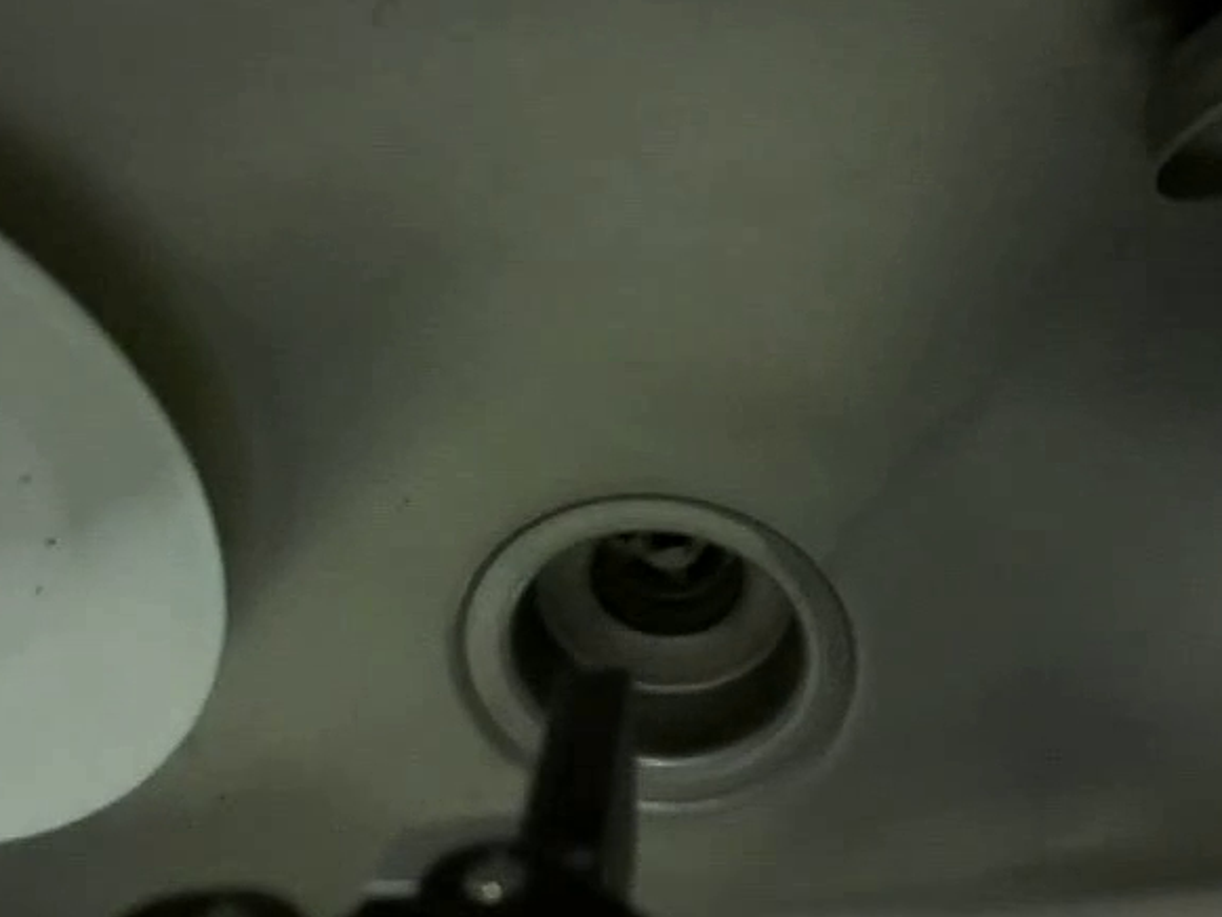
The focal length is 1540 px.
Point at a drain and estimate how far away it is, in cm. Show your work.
Position in the image: (663, 592)
Edge pixels: (476, 579), (845, 716)
Apparent size = √((845 − 476)² + (716 − 579)²) = 394 px
Real size ≈ 11.6 cm
Depth = focal length × real size / apparent size = 1540 × 11.6 / 394 = 45.3 cm
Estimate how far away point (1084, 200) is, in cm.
35.8
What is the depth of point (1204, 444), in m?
0.397
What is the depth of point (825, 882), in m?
0.503
